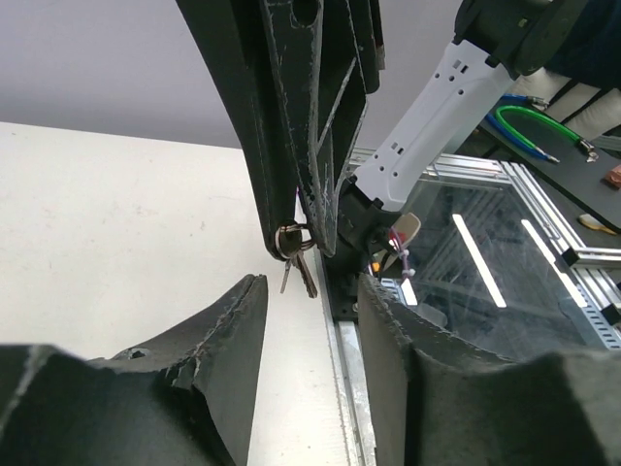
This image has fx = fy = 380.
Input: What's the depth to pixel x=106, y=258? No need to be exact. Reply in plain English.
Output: 49 cm from the camera.
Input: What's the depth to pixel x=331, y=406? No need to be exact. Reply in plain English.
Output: 43 cm from the camera.
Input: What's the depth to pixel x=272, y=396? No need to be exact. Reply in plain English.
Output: 43 cm from the camera.
